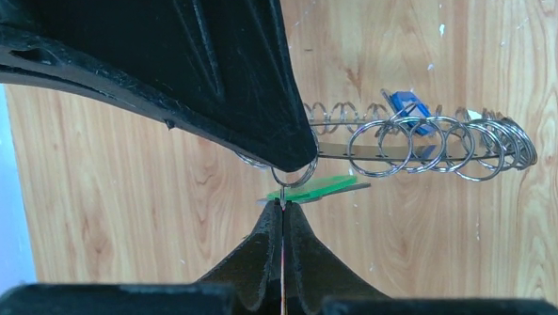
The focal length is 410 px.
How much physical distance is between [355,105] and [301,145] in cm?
20.2

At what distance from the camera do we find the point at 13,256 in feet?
1.948

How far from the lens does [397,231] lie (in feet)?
1.041

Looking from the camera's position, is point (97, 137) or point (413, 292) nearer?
point (413, 292)

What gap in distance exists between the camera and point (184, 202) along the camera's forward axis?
42.6cm

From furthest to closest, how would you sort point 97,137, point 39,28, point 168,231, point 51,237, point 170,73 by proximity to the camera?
point 51,237
point 97,137
point 168,231
point 170,73
point 39,28

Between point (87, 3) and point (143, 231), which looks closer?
point (87, 3)

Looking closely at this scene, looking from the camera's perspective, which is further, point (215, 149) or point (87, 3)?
point (215, 149)

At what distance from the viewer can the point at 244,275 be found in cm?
8.1

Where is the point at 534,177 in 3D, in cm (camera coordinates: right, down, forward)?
(17.0, 1.3, 26.5)

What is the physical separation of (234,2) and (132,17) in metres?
0.028

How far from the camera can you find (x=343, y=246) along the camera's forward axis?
1.122 ft

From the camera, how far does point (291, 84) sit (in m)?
0.124

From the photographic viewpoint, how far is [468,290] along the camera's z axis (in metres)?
0.297

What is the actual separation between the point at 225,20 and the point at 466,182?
0.236 meters

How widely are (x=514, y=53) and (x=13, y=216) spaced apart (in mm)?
654

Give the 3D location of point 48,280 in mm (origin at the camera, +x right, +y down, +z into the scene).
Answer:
(-329, 176, 581)

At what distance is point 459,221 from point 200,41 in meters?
0.252

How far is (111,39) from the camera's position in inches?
3.82

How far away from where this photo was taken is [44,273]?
58.4 centimetres

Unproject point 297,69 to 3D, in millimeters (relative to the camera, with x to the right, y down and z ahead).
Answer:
(16, -74, 340)

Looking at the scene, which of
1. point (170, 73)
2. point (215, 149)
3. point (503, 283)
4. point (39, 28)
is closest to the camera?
point (39, 28)

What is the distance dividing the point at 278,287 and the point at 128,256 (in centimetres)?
45.5
